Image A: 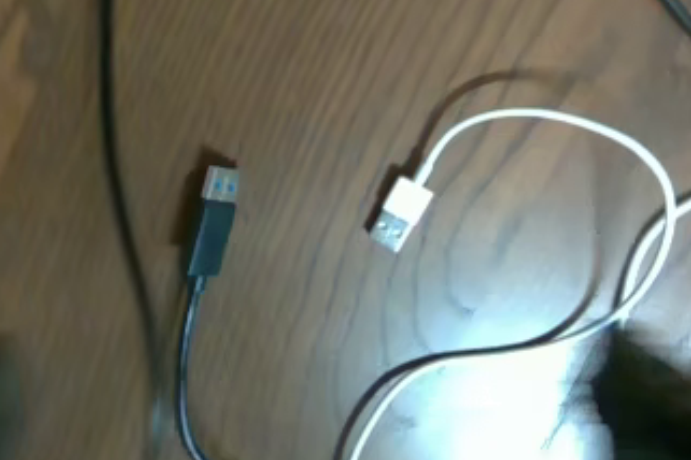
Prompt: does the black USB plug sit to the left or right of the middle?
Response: Left

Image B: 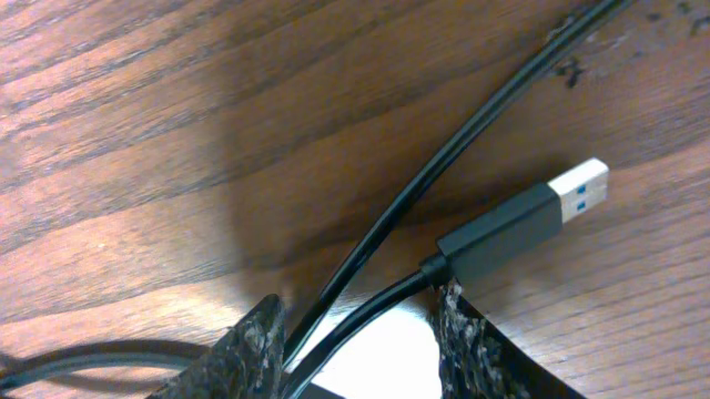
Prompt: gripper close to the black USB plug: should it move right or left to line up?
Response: Right

